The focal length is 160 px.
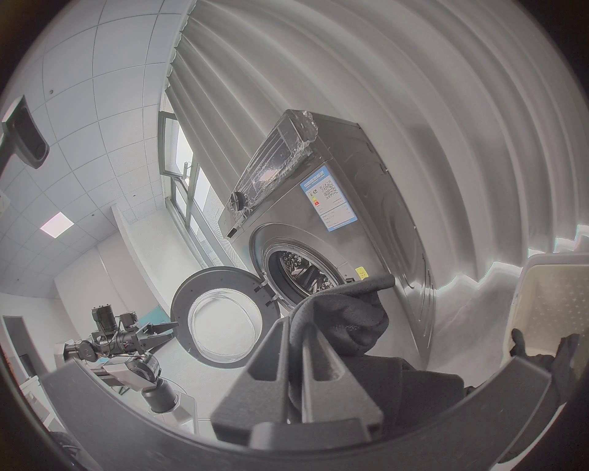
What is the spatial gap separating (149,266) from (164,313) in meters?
1.185

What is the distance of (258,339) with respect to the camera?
1.851 feet

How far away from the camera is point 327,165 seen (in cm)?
25.0

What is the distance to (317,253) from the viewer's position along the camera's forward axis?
382 millimetres

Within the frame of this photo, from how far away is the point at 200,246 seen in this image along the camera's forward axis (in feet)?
11.654

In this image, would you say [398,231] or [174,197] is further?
[174,197]

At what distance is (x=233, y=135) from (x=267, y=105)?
1.031 feet

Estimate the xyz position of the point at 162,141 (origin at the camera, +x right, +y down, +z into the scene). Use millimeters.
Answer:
(-1982, -1398, 1730)

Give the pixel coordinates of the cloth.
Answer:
(350, 316)

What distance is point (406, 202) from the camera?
0.520 metres

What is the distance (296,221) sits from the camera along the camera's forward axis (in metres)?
0.357

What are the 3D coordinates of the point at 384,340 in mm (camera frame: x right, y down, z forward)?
(255, 300, 361)

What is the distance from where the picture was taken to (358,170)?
1.024 feet

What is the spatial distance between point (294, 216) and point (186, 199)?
10.117 feet

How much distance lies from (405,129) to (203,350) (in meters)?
1.165

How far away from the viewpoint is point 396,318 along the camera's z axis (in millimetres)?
302

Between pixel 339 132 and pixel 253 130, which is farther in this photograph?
pixel 253 130
